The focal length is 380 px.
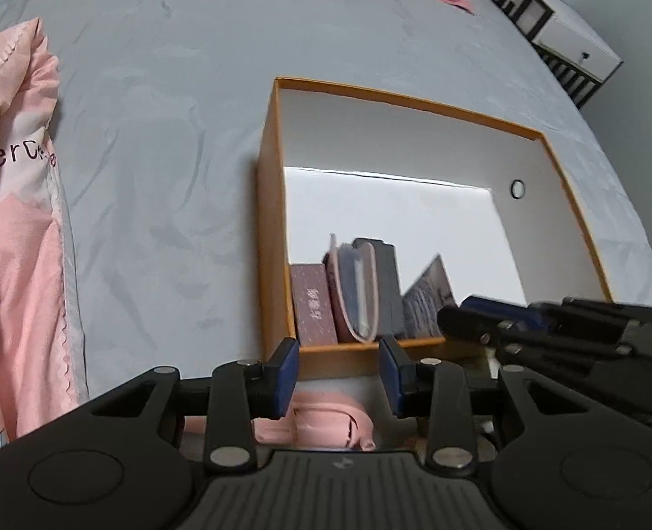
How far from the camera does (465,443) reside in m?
0.063

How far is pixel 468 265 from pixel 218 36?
0.434 m

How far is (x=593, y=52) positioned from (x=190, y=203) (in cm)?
144.8

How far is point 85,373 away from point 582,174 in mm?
801

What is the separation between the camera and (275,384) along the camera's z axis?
0.103m

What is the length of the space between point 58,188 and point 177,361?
194 mm

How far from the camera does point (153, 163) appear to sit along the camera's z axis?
0.323m

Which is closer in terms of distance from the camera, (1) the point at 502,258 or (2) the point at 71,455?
(2) the point at 71,455

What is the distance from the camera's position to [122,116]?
0.332m

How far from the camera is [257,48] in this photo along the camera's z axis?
44.5 centimetres

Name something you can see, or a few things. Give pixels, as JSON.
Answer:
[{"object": "maroon booklet", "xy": [312, 302]}, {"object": "dark grey case", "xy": [385, 283]}, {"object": "pink pouch", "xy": [355, 292]}, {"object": "orange box", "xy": [271, 221]}]

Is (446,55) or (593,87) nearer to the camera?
(446,55)

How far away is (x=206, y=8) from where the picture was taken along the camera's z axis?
45.8 centimetres

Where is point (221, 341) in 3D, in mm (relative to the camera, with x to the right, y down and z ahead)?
(-80, 58, 277)

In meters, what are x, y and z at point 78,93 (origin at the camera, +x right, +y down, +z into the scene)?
(-0.280, -0.189, 0.325)

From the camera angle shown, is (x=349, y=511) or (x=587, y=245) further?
(x=587, y=245)

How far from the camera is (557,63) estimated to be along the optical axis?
105.2 cm

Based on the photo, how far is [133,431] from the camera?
0.210 feet
